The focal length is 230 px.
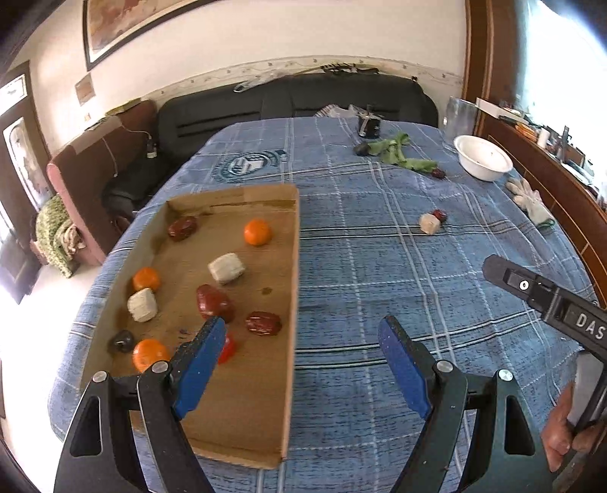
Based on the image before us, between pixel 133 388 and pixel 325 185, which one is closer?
pixel 133 388

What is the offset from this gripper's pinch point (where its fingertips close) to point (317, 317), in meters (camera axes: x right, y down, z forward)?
(0.014, 0.024, 0.083)

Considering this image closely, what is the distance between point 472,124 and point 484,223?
0.356 meters

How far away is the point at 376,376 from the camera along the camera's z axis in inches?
6.73

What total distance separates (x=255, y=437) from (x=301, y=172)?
385mm

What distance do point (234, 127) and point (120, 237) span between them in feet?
4.130

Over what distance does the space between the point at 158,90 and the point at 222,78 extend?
1.878ft

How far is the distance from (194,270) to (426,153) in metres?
0.536

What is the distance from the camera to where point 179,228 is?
0.283 meters

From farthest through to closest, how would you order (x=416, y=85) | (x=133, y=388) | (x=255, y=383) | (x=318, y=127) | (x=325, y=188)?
(x=416, y=85) → (x=318, y=127) → (x=325, y=188) → (x=255, y=383) → (x=133, y=388)

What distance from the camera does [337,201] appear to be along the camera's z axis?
0.331 metres

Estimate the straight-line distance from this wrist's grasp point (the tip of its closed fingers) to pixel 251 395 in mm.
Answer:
95

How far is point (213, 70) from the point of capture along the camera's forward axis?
116.5 centimetres

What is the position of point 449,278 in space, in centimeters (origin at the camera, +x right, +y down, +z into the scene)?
(17.0, 2.7, 23.1)

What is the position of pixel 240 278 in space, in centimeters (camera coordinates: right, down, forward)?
(-6.6, 2.5, 24.4)

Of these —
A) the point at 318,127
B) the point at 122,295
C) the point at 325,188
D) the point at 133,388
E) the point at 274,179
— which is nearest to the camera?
the point at 133,388

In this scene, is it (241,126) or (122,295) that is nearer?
(122,295)

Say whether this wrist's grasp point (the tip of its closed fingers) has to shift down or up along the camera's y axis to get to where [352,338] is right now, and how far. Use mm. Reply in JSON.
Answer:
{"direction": "down", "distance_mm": 40}

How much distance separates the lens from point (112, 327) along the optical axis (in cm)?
18.4

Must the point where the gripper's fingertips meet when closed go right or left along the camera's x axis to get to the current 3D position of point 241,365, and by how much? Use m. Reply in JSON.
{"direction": "left", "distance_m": 0.052}

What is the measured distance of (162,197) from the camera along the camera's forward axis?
0.373 m

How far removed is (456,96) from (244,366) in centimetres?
187.9

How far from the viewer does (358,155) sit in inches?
17.27

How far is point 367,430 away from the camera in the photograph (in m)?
0.139

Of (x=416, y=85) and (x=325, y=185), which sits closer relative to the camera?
(x=325, y=185)

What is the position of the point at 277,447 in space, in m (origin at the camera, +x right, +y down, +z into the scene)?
(-0.019, 0.146, 0.132)

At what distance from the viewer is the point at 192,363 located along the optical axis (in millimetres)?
74
